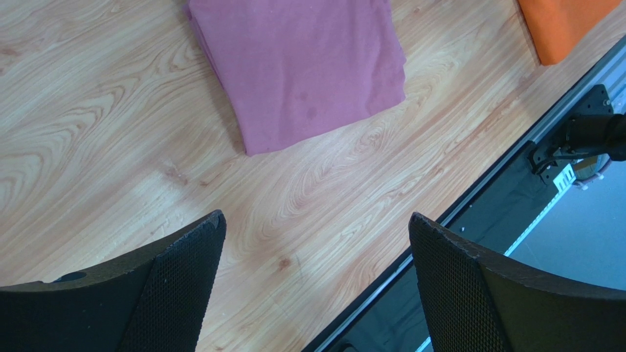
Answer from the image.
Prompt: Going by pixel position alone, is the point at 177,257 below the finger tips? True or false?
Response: True.

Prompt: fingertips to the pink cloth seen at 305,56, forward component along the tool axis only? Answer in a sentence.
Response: The remaining forward travel before the fingers are even with the pink cloth seen at 305,56 is 27.2 cm.

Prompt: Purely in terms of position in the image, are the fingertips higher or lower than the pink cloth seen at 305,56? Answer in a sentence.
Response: The fingertips are lower in the image.

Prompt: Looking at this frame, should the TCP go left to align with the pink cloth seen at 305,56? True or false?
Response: True.

